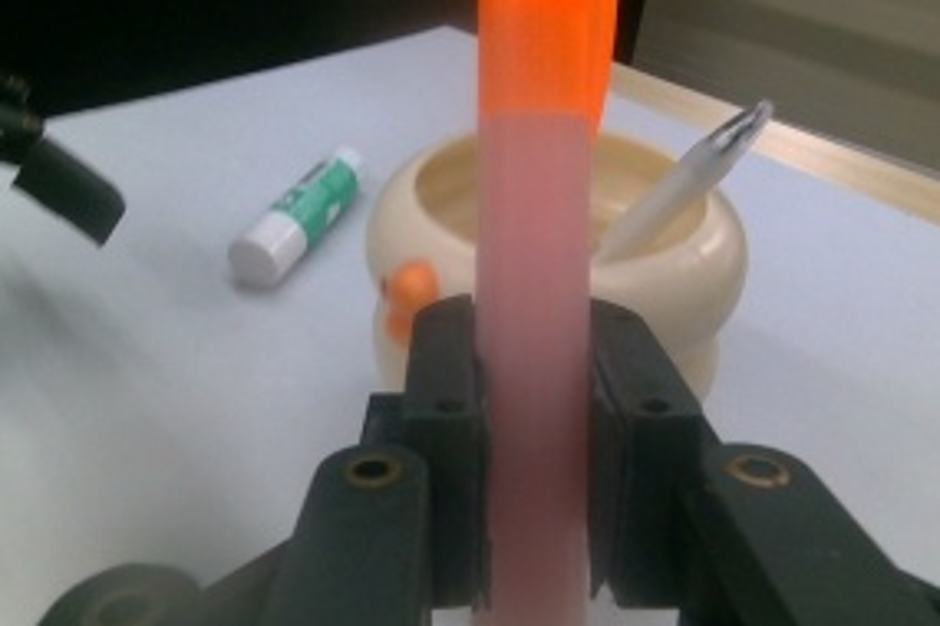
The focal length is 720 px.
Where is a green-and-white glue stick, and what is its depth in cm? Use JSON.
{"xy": [295, 215], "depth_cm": 32.0}
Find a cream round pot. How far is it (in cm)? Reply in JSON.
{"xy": [674, 294], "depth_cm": 16.3}
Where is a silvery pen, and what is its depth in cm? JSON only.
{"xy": [684, 186], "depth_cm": 17.7}
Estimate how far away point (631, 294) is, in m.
0.16
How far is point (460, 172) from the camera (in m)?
0.22
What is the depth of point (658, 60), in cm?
168.0
